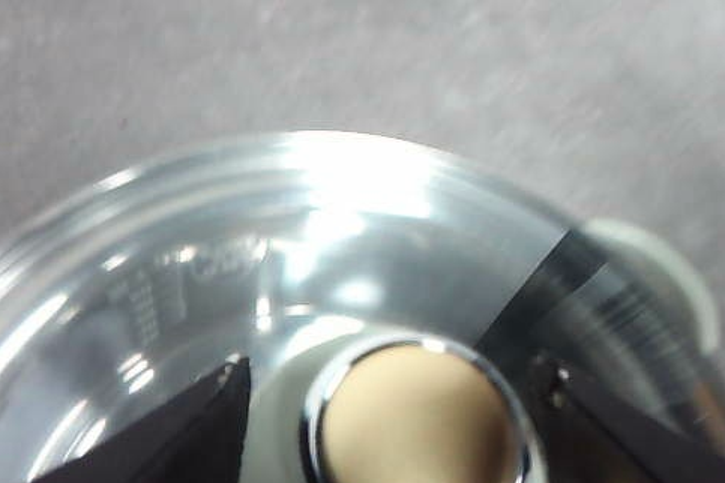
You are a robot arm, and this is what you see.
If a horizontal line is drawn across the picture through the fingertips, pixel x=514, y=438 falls below it.
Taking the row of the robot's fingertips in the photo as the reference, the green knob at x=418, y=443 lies below it.
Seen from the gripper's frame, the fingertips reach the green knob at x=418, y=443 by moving 5mm to the right, 12mm down and 4mm back.
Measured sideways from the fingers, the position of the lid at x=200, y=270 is 63mm to the left.
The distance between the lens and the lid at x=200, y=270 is 223mm.
